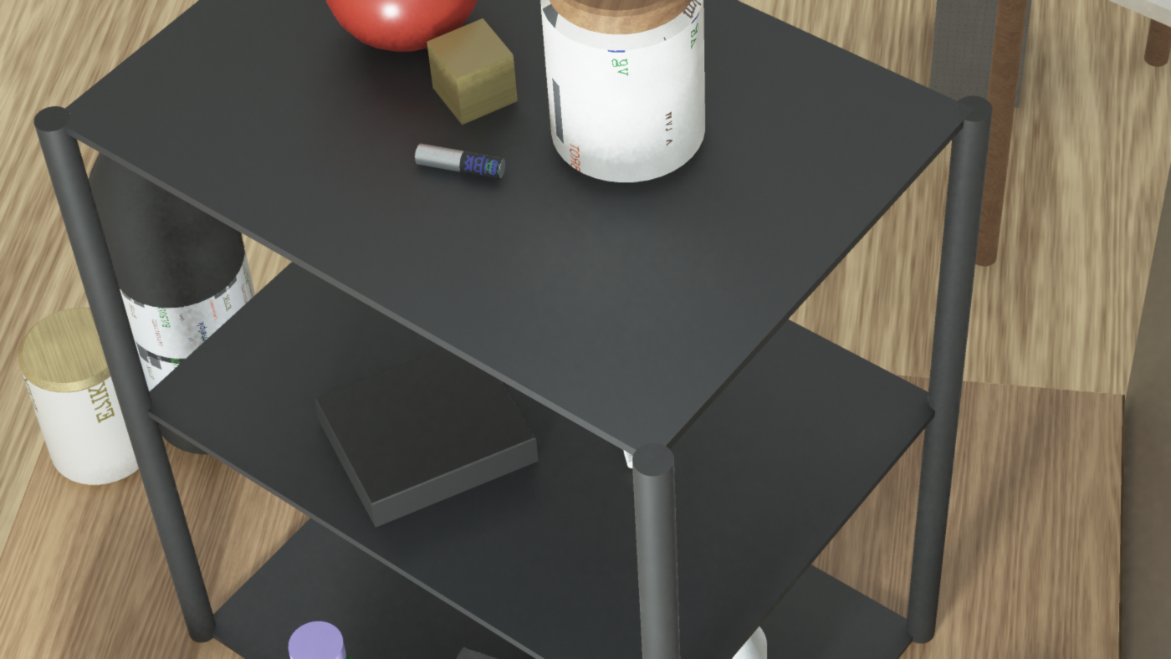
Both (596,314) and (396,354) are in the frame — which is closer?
(596,314)

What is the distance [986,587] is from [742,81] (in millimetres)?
496

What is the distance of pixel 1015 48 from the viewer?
2.390 metres

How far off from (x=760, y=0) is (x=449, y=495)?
1656 millimetres

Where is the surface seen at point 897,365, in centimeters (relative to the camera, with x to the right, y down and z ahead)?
(32.6, 3.7, 254.5)

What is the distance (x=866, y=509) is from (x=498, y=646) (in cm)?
26.8

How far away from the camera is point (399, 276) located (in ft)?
3.830

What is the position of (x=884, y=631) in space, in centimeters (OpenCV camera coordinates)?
(19.3, 19.5, 157.3)

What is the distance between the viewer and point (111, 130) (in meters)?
1.242

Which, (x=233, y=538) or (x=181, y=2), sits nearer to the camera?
(x=233, y=538)

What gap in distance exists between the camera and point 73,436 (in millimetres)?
1641

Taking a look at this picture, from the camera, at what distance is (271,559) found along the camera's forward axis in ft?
5.357

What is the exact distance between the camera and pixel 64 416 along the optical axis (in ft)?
5.333

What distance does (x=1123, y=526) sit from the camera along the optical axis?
1.648 m

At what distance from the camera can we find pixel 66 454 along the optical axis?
1.661 meters

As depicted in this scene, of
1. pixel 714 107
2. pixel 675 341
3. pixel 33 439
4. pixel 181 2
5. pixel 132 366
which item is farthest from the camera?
pixel 181 2

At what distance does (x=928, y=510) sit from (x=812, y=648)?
0.500 feet
